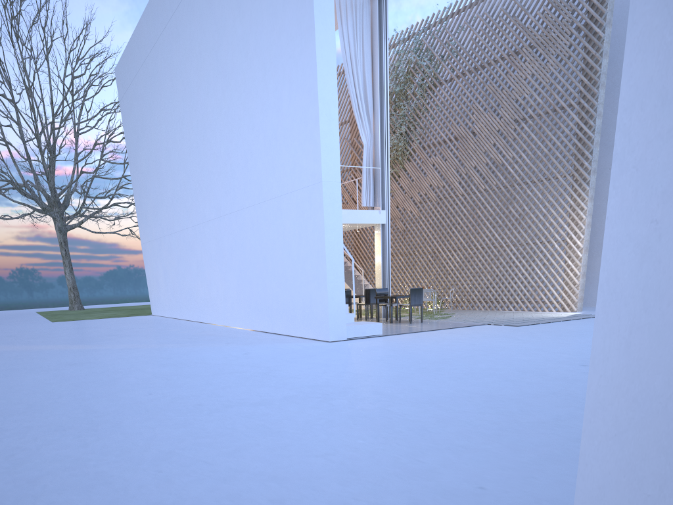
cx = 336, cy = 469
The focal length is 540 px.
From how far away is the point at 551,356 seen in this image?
3.80 m

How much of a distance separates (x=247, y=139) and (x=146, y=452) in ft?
17.0

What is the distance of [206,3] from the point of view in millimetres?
6025

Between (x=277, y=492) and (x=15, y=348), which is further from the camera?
(x=15, y=348)

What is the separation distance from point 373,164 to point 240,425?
6162mm

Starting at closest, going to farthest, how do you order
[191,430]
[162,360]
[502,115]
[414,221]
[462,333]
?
[191,430]
[162,360]
[462,333]
[502,115]
[414,221]

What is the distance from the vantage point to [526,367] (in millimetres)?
3443

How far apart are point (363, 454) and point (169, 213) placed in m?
8.56

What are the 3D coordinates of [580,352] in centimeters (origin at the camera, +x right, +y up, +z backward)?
(178, 86, -394)

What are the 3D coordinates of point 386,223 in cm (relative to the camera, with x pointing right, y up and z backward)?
(67, 332, -728)

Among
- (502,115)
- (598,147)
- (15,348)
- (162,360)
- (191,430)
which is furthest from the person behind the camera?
(502,115)

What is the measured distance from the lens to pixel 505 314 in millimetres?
7315

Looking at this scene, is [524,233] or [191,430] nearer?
[191,430]

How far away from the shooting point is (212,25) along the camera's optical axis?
6008 millimetres

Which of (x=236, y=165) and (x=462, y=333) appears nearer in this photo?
(x=462, y=333)

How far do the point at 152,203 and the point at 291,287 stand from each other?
564 centimetres

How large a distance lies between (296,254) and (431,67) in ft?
16.6

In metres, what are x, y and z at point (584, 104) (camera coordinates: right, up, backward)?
(2.99, 4.40, -6.52)

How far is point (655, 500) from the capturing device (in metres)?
0.65

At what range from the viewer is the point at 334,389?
3041 millimetres

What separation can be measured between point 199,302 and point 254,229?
8.55 ft

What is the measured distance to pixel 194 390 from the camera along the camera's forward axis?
10.5 feet

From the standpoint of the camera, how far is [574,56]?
6491 mm
